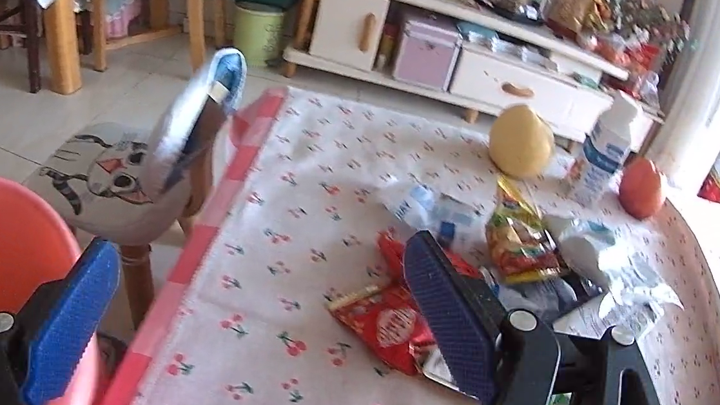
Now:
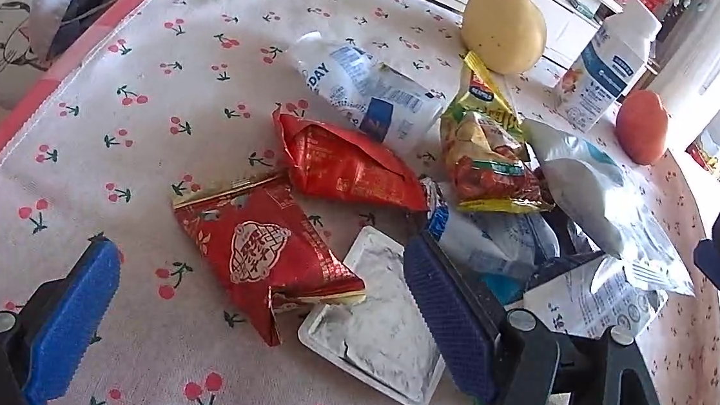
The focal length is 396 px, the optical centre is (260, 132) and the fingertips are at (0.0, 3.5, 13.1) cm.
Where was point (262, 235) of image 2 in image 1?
[399, 315]
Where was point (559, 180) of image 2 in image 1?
[568, 252]
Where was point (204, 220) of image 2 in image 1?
[356, 313]
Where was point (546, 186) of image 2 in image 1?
[561, 258]
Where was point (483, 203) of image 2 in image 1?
[520, 277]
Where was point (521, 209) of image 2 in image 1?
[546, 276]
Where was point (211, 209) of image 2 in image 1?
[358, 306]
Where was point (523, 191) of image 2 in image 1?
[546, 264]
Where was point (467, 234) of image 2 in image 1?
[512, 298]
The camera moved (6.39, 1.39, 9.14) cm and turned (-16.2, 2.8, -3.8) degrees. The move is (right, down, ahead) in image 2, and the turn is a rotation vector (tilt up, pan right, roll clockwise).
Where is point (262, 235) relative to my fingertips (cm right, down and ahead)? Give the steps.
In image 1: (399, 315)
Lens distortion: too large to triangulate
Depth ≈ 13.7 cm
Right of the camera = (x - centre x) · depth / focal length = (262 - 260) · 13.7 / 396 = 0.1 cm
Down from the camera = (y - centre y) · depth / focal length = (235 - 132) · 13.7 / 396 = 3.6 cm
Offset = (right, down, depth) - fingertips = (0.1, 3.6, 13.7) - (0.0, 3.5, 13.1) = (0.1, 0.1, 0.6) cm
Between the fingers? maybe
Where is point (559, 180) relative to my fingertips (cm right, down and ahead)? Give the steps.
In image 1: (568, 252)
Lens distortion: too large to triangulate
Depth ≈ 16.1 cm
Right of the camera ≈ 15.5 cm
Down from the camera ≈ 2.5 cm
Offset = (right, down, depth) - fingertips = (15.5, 2.5, 16.1) - (0.0, 3.5, 13.1) = (15.5, -1.0, 3.0) cm
Between the fingers? no
